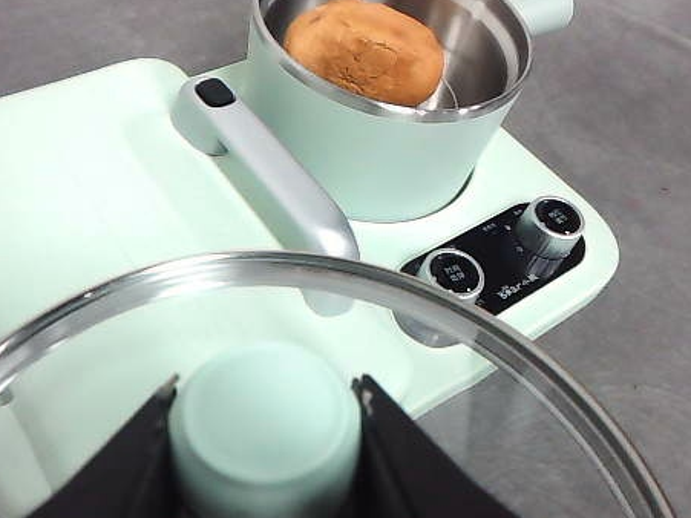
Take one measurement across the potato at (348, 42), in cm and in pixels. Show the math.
Real span ≈ 9.1 cm
Endpoints: (290, 23), (444, 74)
Span in the image = √((444 - 290)² + (74 - 23)²) = 162 px
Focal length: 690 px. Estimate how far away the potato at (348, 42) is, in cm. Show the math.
Depth = focal length × real span / span in the image = 690 × 9.1 / 162 = 38.8 cm
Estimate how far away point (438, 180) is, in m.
0.39
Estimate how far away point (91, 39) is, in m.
0.56
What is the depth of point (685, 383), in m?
0.43
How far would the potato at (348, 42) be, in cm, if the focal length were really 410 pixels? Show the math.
Depth = focal length × real span / span in the image = 410 × 9.1 / 162 = 23.0 cm
